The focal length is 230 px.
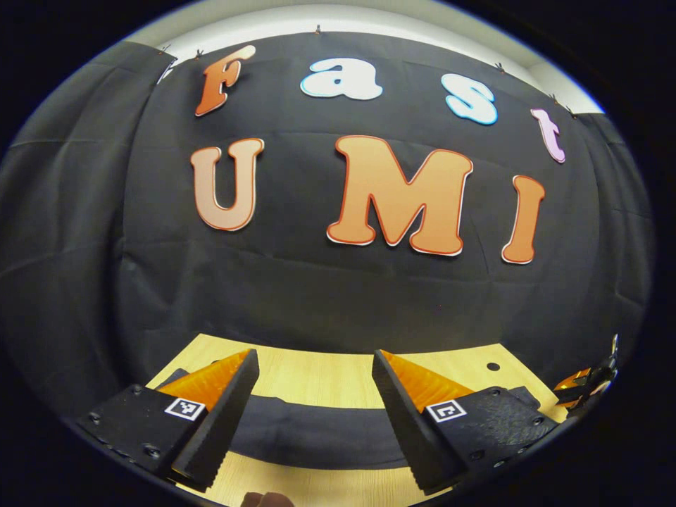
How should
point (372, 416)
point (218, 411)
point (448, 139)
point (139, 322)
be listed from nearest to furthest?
point (218, 411)
point (372, 416)
point (448, 139)
point (139, 322)

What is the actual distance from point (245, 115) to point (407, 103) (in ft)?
1.526

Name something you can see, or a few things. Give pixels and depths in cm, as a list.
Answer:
- light wooden table (317, 373): 56.2 cm

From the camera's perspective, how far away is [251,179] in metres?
0.562

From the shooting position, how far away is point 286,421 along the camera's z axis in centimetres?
34.4

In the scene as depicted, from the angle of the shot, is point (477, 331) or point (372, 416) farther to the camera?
point (477, 331)

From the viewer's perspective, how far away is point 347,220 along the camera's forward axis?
0.550 meters

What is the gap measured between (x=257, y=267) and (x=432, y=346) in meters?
0.625

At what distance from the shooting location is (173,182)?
574 mm

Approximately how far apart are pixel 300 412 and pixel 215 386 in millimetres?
441

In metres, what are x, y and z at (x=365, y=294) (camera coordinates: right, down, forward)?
(0.075, 0.127, 0.601)

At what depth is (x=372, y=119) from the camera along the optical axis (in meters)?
0.487

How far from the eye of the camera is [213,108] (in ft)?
1.678

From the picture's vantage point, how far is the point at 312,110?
0.494 meters

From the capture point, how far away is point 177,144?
0.542 meters

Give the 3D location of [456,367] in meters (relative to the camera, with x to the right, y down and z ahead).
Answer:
(0.336, 0.347, 0.483)

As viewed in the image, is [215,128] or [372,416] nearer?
[372,416]

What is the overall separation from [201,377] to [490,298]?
28.88 inches
